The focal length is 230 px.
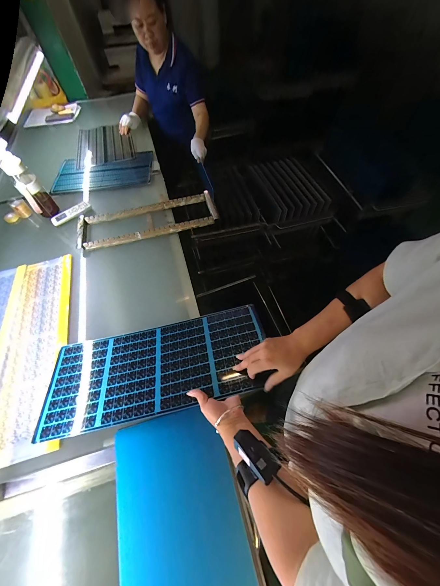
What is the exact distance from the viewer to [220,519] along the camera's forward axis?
1.579 feet

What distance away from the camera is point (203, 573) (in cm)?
43.7

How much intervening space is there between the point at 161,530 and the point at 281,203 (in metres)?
1.309

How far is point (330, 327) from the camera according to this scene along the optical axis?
1.387 ft

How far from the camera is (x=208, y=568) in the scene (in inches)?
17.35

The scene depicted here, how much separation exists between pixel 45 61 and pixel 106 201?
1.047 metres

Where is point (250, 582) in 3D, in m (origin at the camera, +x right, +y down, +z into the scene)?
(0.057, 0.551, 0.429)

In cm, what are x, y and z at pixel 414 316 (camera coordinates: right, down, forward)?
(18.4, 2.2, 21.3)

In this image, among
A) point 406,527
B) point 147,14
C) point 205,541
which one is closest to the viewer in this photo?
point 406,527

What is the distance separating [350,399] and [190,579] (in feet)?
1.746

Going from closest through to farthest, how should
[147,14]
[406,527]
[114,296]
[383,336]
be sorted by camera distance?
1. [406,527]
2. [383,336]
3. [114,296]
4. [147,14]

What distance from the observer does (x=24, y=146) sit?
1441 millimetres

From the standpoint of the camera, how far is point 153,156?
3.760 feet

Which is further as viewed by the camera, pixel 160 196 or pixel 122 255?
pixel 160 196

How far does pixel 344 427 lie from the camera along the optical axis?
0.191 m

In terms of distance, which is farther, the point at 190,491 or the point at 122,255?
the point at 122,255

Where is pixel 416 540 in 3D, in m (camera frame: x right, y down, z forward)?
(0.107, 0.135, 0.123)

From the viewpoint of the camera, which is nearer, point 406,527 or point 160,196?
point 406,527

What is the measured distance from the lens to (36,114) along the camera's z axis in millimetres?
1364

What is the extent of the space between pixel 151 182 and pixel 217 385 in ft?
3.215

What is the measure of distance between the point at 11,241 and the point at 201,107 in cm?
115.7

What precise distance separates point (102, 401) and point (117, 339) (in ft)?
0.554

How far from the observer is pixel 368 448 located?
0.551 ft
